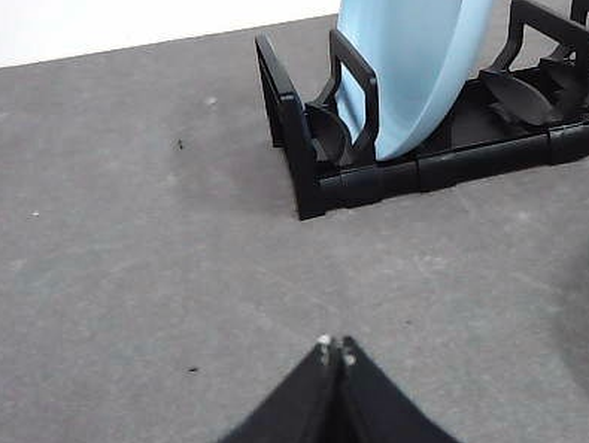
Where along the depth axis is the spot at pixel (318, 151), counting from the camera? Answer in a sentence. The estimated depth of the spot at pixel (318, 151) from the camera is 0.439 m.
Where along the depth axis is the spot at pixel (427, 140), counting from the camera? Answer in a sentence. The estimated depth of the spot at pixel (427, 140) from the camera is 0.418 m.
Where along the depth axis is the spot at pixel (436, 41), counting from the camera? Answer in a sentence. The estimated depth of the spot at pixel (436, 41) from the camera is 0.391 m.
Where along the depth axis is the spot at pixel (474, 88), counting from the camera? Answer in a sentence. The estimated depth of the spot at pixel (474, 88) from the camera is 0.500 m.
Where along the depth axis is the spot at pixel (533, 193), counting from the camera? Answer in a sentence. The estimated depth of the spot at pixel (533, 193) from the camera is 0.392 m.
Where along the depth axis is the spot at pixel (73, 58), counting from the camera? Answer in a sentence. The estimated depth of the spot at pixel (73, 58) from the camera is 0.736 m.
